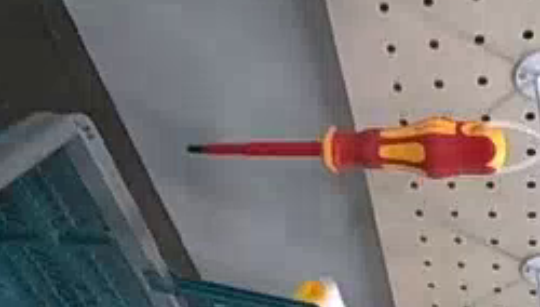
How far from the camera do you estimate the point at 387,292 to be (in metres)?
0.495

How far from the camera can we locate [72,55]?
1.507 ft

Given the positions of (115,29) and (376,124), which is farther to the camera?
(115,29)

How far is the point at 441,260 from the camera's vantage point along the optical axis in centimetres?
39.9

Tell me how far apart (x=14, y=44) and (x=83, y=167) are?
7.63 inches

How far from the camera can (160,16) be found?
1.337 feet

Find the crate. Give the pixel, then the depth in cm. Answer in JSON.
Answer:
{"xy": [33, 223], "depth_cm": 34.5}

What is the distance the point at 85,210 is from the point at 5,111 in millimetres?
159

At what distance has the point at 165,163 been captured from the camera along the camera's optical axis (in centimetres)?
51.5

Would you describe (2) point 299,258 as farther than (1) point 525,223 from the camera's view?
Yes

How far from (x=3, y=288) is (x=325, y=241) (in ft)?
0.908

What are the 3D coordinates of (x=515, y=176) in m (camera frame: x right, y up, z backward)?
(0.180, -0.017, -0.325)

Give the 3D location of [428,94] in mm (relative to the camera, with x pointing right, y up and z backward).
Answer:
(112, 42, -317)

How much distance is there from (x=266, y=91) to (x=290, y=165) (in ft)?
0.255

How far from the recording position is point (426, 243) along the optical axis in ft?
1.297

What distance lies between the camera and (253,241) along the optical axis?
1.740 ft

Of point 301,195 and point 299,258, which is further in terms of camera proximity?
point 299,258

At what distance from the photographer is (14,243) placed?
0.370 metres
